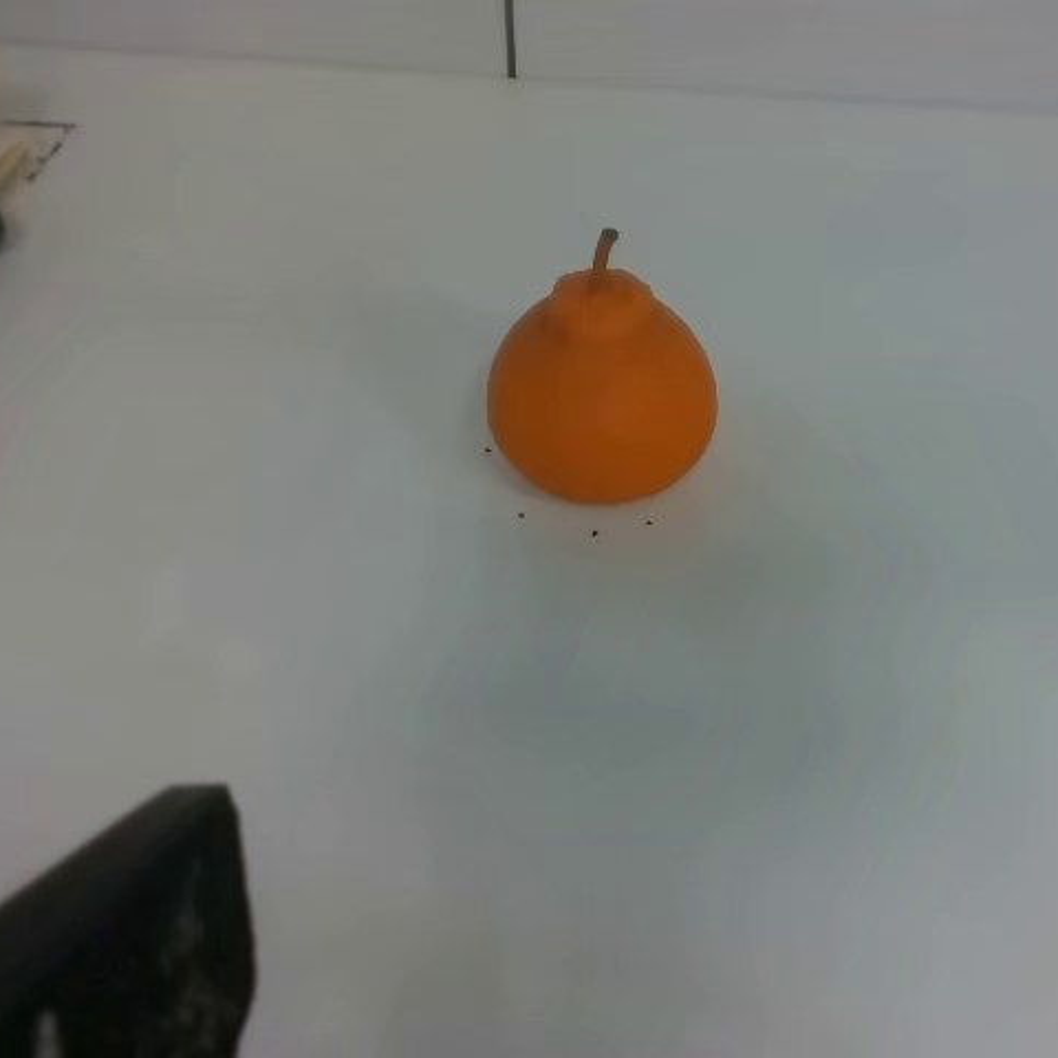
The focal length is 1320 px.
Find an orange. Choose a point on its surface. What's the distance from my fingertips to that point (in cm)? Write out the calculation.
Where the fingertips would meet: pixel (732, 878), depth ≈ 12.0 cm
Orange: pixel (602, 404), depth ≈ 42.9 cm
Ahead = object depth - fingertip depth = 42.9 - 12.0 = 30.9 cm
Right of the fingertips ≈ -3.0 cm
Down from the fingertips ≈ -7.4 cm
Distance = √(ahead² + right² + down²) = √(30.9² + (-3.0)² + (-7.4)²) = 31.9 cm
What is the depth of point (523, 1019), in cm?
35.8
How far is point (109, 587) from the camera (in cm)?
46.1
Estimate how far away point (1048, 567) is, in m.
0.469
